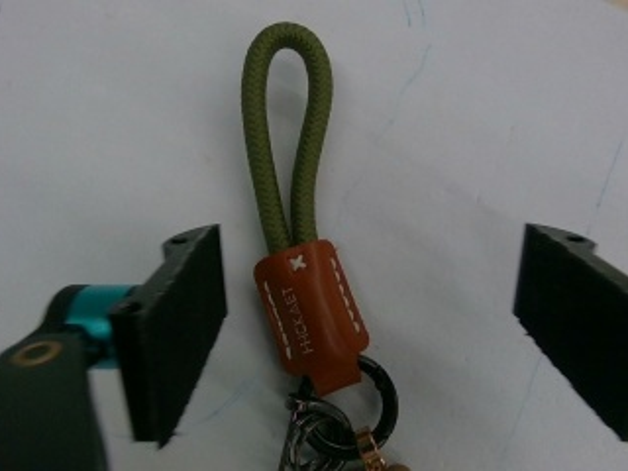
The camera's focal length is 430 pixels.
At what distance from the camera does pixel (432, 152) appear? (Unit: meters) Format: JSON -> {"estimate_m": 0.137}
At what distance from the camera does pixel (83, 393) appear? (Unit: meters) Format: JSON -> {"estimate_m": 0.053}
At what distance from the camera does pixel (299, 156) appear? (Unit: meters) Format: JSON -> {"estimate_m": 0.126}
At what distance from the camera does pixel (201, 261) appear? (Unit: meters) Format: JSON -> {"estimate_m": 0.087}
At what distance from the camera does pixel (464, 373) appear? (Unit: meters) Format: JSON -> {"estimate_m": 0.122}
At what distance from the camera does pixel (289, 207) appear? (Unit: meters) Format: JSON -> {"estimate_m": 0.130}
